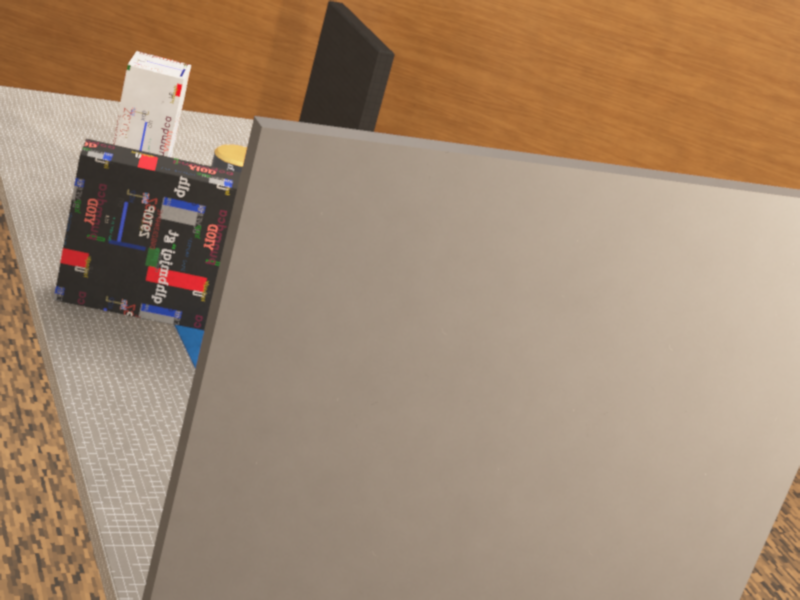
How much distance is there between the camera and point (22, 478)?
2920mm

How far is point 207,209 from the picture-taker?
1621mm

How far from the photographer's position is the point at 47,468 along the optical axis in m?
2.98

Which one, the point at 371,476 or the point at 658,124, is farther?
the point at 658,124

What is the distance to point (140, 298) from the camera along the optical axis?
166.4cm

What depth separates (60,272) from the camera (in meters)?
1.64

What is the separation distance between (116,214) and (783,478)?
80.3cm

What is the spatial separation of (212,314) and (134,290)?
2.281 ft

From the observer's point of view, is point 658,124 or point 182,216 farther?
point 658,124

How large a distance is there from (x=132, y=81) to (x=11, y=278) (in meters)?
2.01

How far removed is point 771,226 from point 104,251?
32.50 inches

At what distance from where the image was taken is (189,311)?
1676 millimetres

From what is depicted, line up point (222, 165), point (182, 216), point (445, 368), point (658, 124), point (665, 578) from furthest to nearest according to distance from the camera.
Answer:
point (658, 124)
point (222, 165)
point (182, 216)
point (665, 578)
point (445, 368)

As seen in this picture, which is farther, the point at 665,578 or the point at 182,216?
the point at 182,216

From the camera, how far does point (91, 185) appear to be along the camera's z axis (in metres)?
1.60

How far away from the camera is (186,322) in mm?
1682

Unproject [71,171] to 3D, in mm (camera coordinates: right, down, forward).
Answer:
(-476, -186, 2029)

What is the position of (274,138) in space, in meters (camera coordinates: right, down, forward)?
(-0.083, -0.107, 0.927)

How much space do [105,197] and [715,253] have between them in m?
0.77

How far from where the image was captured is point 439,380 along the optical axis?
1.07 m

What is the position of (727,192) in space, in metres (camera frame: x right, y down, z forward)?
(0.253, -0.083, 1.082)

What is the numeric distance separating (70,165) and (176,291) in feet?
1.57

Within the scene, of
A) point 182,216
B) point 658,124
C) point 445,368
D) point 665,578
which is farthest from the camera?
point 658,124
